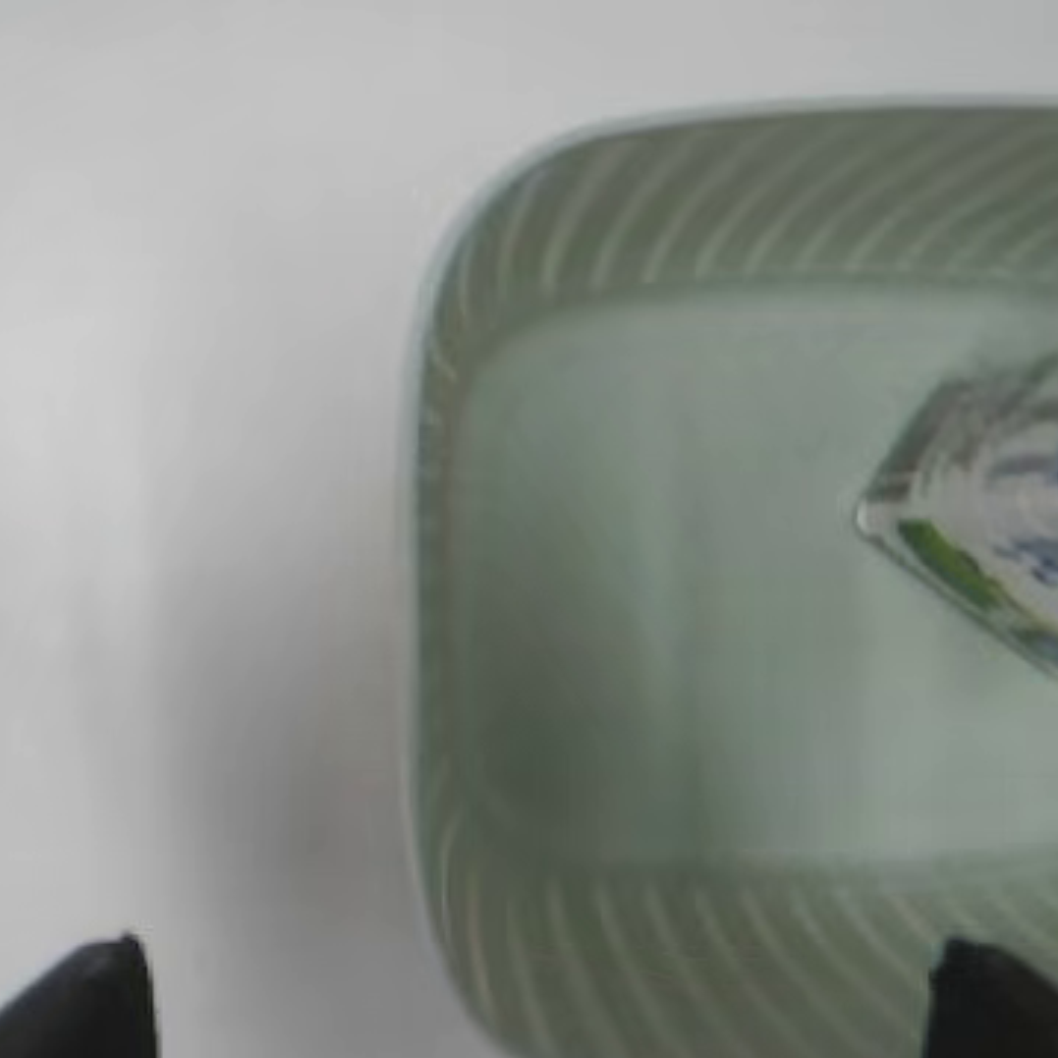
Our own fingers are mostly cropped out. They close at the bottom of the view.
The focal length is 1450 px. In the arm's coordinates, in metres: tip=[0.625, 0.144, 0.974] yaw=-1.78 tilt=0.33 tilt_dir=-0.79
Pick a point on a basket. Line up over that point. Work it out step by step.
Basket: at (537, 1018)
Going straight down, the gripper lands at: (347, 718)
Gap right in the image ≈ 0.031 m
Gap up in the image ≈ -0.049 m
Image right, in the arm's axes = (cos(yaw), sin(yaw)) = (cos(-1.78), sin(-1.78)) = (-0.208, -0.978)
Image up, in the arm's axes = (-sin(yaw), cos(yaw)) = (0.978, -0.208)
Move = gap right × image right + gap up × image up = 0.031 × (-0.208, -0.978) + (-0.049) × (0.978, -0.208) = (-0.054, -0.020) m
Goal = tip + move = (0.625, 0.144) + (-0.054, -0.020) = (0.571, 0.124) m
Distance to move = √((-0.054)² + (-0.020)²) = 0.058 m
Lined up before the move (within 0.02 m)? 0.058 ≥ 0.02, so no
